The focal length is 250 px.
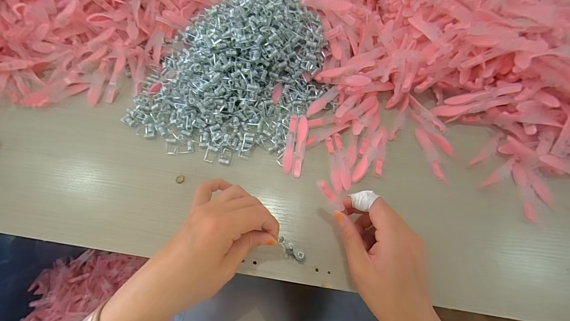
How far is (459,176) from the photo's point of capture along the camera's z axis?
321 millimetres

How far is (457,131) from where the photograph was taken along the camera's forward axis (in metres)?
0.339

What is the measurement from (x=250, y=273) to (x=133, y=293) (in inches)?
4.43

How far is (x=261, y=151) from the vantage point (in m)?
0.332

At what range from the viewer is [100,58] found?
381mm

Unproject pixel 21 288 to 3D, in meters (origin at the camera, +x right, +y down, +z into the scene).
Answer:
(-0.806, 0.390, 0.750)

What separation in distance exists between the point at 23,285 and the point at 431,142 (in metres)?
1.160

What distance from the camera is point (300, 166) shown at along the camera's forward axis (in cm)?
31.6

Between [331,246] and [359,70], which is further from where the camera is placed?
[359,70]

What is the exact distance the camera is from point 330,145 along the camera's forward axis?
0.330 m

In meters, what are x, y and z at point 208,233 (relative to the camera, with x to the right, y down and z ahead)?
(-0.062, 0.059, 0.198)

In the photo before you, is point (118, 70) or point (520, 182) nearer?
point (520, 182)

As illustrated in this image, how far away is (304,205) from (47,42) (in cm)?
47.2

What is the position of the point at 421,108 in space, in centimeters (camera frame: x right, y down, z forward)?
(19.6, -7.5, 35.3)

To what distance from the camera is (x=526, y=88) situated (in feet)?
1.040

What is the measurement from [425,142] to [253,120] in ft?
0.780

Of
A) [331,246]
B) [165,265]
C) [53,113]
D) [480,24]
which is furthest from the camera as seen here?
[53,113]

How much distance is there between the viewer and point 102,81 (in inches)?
14.42

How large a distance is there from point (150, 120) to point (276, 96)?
0.181 metres

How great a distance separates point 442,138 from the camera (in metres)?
0.335

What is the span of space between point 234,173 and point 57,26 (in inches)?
14.57

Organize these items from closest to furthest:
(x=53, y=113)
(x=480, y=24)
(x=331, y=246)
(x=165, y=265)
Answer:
(x=165, y=265)
(x=331, y=246)
(x=480, y=24)
(x=53, y=113)
